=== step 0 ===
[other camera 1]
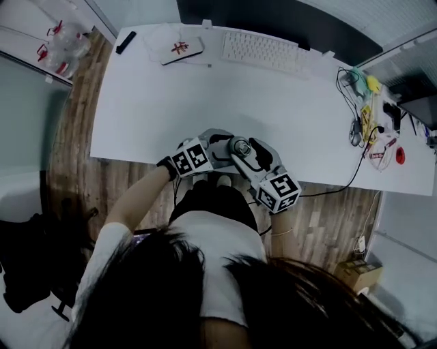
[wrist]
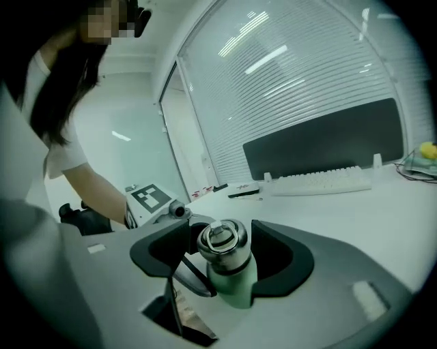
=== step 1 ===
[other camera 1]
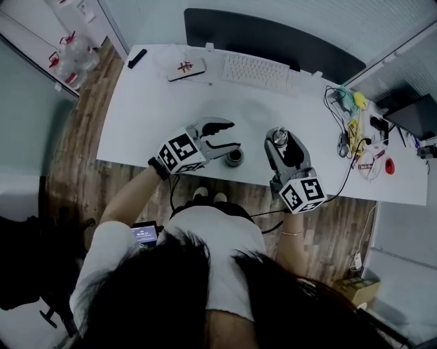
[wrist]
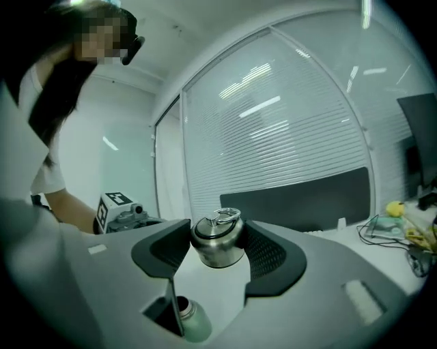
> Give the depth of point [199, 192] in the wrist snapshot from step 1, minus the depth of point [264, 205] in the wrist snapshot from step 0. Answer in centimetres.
46 cm
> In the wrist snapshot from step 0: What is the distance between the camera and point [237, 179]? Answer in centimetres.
73 cm
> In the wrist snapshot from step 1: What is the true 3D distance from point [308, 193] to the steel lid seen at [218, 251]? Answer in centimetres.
47 cm
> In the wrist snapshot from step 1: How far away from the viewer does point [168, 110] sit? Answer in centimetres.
134 cm
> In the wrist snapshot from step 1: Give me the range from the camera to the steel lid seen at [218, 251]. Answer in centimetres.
7 cm
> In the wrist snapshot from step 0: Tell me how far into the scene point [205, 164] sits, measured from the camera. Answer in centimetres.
208 cm
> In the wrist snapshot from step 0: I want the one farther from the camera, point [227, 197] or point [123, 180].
point [123, 180]
